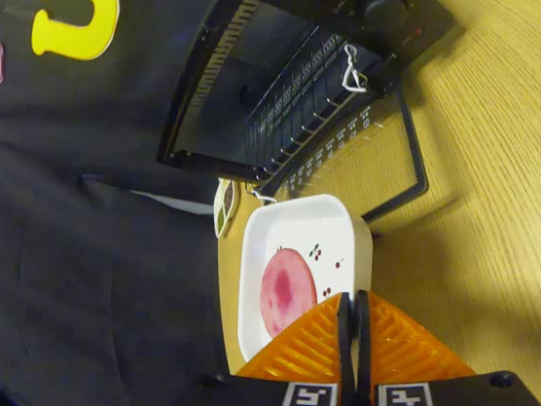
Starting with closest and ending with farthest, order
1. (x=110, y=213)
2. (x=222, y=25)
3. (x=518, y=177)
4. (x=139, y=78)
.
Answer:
(x=518, y=177)
(x=222, y=25)
(x=139, y=78)
(x=110, y=213)

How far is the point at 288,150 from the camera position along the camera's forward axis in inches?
12.32

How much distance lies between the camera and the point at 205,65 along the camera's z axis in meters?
0.224

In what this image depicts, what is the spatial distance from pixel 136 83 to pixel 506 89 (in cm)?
83.0

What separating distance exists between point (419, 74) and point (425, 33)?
4.3 cm

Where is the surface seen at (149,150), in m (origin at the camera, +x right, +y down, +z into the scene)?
(-0.408, -0.178, 0.963)

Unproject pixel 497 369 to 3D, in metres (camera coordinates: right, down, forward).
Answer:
(0.131, 0.134, 0.135)

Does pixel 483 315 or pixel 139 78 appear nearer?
pixel 483 315

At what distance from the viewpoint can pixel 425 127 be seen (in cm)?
21.2

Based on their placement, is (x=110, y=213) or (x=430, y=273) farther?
(x=110, y=213)

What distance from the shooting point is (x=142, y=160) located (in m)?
1.001

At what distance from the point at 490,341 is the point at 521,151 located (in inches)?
5.63

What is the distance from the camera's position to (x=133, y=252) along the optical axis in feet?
2.737

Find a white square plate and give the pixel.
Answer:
[339, 232]

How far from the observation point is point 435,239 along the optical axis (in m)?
0.197

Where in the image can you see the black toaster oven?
[295,55]

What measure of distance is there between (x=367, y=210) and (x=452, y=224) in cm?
8.7

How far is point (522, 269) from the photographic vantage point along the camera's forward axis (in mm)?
135

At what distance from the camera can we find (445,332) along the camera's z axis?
179 mm
